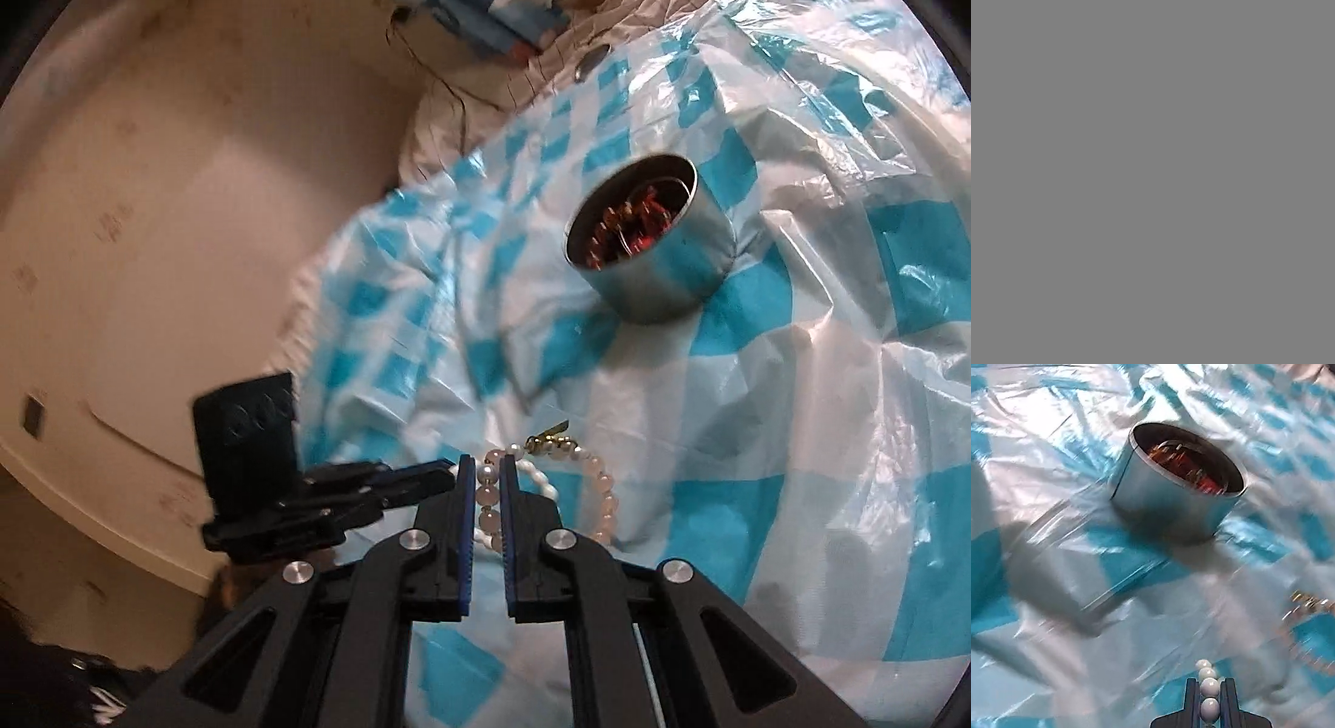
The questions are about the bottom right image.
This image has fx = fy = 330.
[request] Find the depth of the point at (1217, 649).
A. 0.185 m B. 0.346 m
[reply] A
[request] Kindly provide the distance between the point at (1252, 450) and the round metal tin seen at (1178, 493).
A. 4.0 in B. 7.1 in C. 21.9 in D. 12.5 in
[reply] B
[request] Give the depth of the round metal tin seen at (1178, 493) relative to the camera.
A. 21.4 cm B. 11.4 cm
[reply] A
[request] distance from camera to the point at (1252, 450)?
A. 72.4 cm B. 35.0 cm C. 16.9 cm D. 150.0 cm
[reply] B
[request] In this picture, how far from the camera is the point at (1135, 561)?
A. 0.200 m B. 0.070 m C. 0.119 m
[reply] A
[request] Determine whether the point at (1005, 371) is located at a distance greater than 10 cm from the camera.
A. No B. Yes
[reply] B
